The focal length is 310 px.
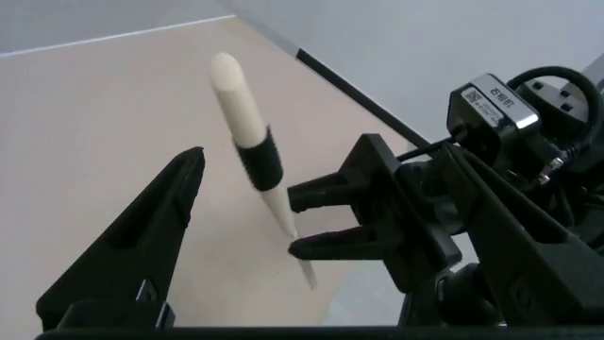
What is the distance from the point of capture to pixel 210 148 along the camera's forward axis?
53.2cm

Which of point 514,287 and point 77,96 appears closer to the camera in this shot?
point 514,287

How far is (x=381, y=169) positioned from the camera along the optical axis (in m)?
0.220

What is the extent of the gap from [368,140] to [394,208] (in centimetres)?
5.4

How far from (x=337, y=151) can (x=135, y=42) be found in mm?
490

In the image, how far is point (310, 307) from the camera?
0.418m

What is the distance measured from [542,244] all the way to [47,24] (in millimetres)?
708

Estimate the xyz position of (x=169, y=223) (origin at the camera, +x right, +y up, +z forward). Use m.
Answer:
(-0.041, -0.015, 0.096)

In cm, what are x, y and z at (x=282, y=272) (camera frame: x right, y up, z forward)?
(-2.6, -13.6, 43.4)

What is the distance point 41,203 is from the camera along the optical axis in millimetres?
358

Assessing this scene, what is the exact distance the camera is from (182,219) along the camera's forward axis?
0.108m

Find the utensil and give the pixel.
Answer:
(247, 132)

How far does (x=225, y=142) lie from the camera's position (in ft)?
1.829

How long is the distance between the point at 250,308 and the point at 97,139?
12.84 inches

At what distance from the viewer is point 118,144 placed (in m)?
0.458

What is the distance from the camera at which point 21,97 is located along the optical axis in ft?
1.455

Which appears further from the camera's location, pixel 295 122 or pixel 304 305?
pixel 295 122
